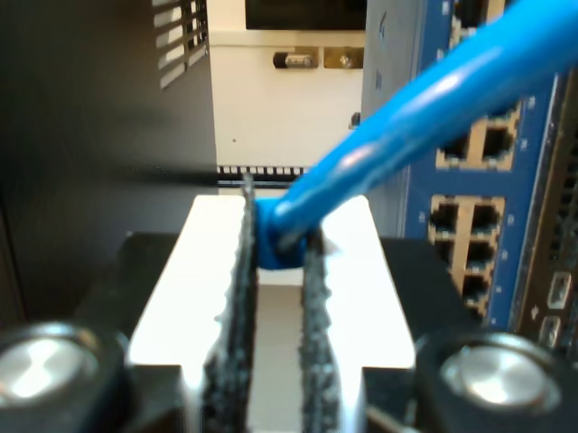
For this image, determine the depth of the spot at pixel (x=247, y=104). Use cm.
205.1 cm.

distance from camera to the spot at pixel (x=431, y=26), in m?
0.188 m.

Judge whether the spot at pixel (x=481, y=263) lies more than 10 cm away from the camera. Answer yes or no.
Yes.

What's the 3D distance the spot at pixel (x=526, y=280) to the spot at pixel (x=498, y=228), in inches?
1.0 in.

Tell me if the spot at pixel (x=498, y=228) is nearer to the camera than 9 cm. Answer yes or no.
No.

